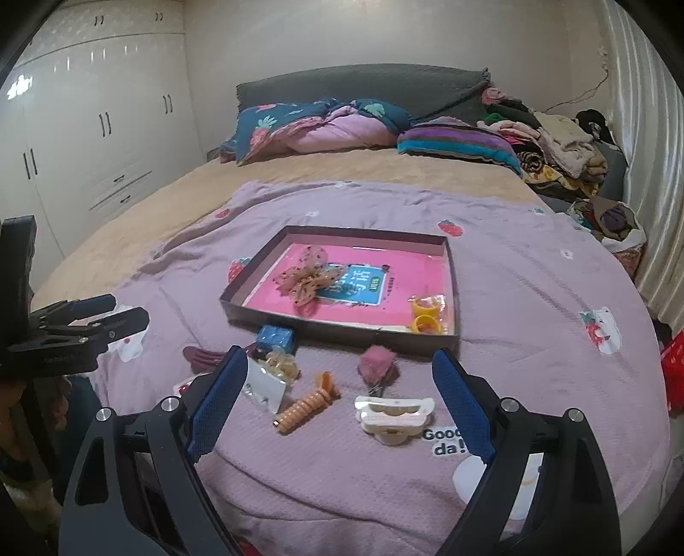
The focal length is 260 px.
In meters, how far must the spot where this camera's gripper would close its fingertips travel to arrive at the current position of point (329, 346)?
0.183

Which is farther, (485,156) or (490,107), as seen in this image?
(490,107)

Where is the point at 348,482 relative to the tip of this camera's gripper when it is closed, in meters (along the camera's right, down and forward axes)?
(0.007, 0.143, 0.055)

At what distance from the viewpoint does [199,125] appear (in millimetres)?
2272

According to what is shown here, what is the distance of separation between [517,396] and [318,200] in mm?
605

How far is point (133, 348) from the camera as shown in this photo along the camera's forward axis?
32.0 centimetres

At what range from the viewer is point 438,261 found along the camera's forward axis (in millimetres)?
432

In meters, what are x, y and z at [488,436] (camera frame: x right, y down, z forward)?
(0.046, 0.048, 0.061)

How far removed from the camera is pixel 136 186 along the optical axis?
1.763m

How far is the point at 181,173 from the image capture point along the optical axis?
2.260 meters

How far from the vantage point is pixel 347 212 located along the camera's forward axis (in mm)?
591

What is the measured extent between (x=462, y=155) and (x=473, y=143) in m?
0.089

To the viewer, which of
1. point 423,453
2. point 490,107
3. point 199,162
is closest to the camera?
point 423,453

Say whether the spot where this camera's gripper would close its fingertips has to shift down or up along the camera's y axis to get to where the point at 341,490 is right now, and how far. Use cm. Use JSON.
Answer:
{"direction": "down", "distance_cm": 14.9}

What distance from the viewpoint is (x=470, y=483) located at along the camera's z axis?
16.4 centimetres

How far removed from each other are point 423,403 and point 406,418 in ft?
0.071

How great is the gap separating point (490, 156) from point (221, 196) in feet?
3.913

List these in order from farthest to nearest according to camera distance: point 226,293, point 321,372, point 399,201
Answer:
point 399,201 > point 226,293 > point 321,372

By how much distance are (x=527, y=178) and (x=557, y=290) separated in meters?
1.314

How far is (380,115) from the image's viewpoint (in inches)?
45.87

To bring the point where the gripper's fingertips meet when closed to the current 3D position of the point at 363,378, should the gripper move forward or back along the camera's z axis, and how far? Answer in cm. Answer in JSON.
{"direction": "forward", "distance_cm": 13.7}

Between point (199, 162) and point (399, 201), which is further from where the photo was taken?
point (199, 162)

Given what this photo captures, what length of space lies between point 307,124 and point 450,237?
3.598 ft

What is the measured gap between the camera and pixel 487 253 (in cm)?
42.5

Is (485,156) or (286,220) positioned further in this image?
(485,156)

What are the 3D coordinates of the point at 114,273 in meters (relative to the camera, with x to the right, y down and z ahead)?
(-0.604, -0.022, 0.514)

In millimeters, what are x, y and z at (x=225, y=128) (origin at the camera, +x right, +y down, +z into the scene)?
(-1214, -1627, 2253)
